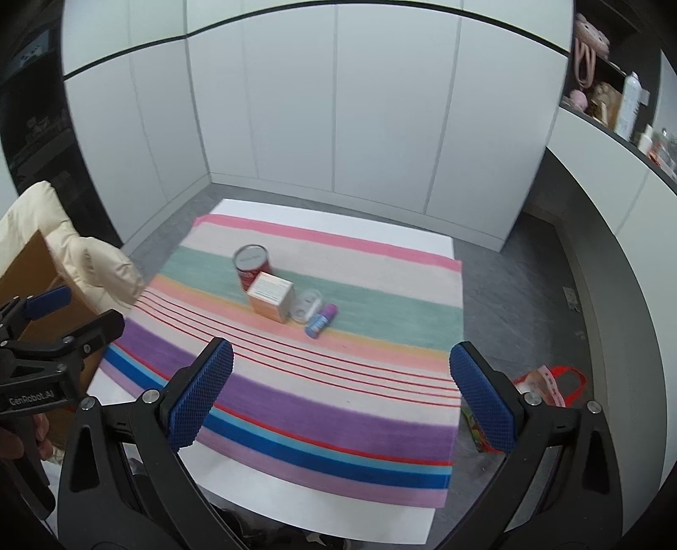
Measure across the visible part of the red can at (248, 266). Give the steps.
Real size ≈ 4.9 cm
Opposite edges: (237, 271), (268, 260)
Size in the image = √((268 - 237)² + (271 - 260)²) = 33 px
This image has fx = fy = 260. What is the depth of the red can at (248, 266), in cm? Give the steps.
Distance = focal length · real size / size in the image = 260 · 4.9 / 33 = 38.6 cm
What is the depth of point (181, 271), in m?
0.429
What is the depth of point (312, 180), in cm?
129.9
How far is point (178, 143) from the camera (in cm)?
117.8
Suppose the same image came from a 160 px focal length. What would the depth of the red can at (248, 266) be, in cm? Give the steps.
Distance = focal length · real size / size in the image = 160 · 4.9 / 33 = 23.8 cm
